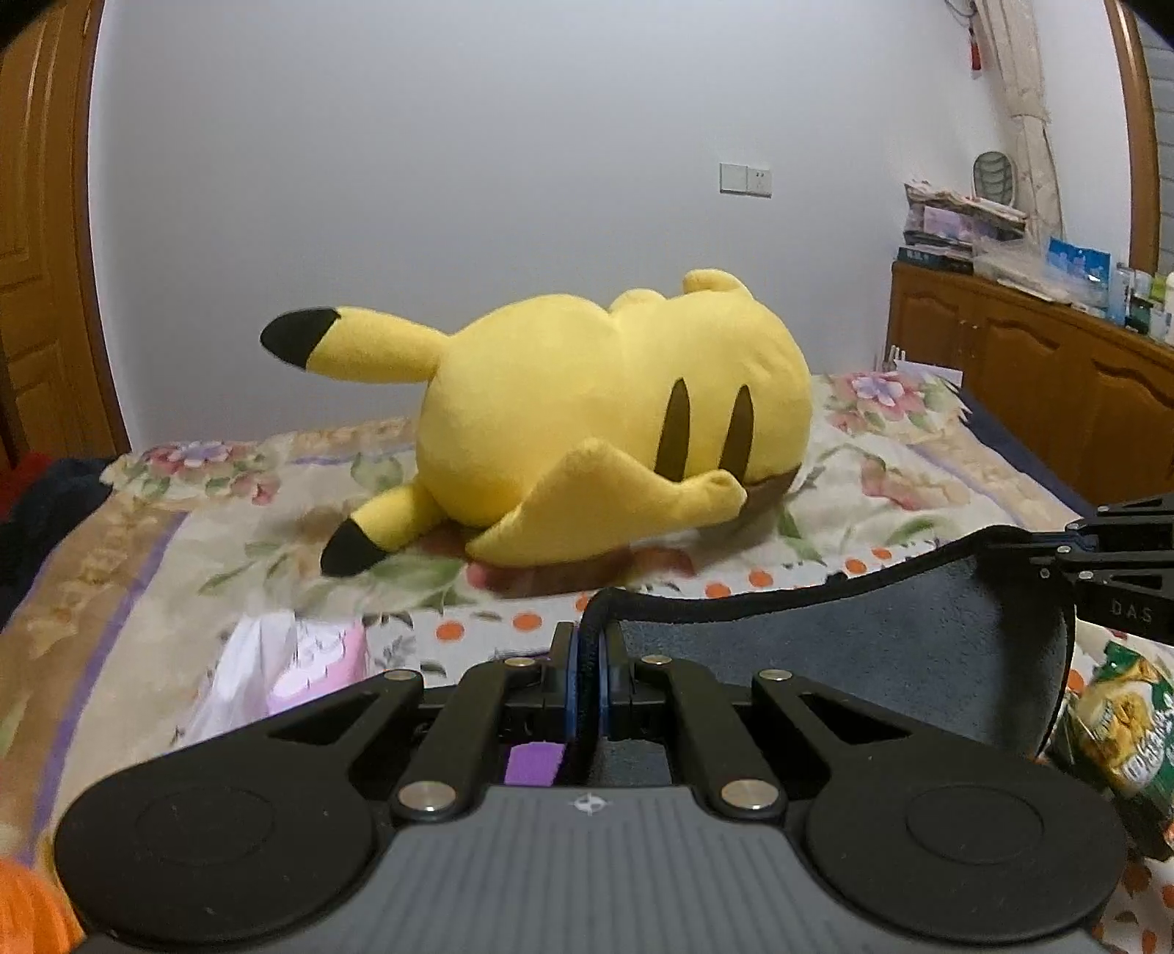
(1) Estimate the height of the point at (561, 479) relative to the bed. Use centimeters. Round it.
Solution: 12 centimeters.
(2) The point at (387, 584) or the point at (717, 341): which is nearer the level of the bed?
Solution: The point at (387, 584).
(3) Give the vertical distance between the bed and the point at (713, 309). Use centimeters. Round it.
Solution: 20 centimeters.
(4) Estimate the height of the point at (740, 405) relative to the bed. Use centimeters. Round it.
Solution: 13 centimeters.
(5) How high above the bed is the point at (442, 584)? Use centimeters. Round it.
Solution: 0 centimeters.
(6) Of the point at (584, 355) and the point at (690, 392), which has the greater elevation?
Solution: The point at (584, 355).
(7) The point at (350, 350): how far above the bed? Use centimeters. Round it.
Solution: 19 centimeters.
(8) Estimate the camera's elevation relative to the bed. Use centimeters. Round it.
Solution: 30 centimeters.
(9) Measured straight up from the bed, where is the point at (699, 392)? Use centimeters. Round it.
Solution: 14 centimeters.
